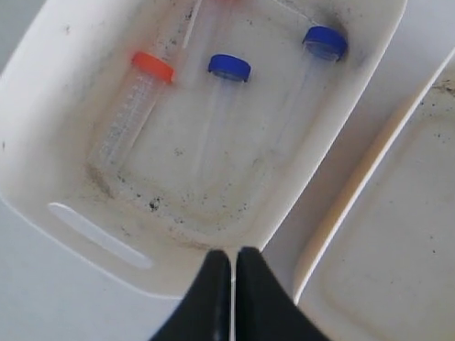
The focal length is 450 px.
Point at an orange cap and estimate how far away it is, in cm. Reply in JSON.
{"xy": [147, 61], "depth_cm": 38.7}
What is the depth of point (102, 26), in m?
0.32
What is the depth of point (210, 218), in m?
0.38
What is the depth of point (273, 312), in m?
0.09
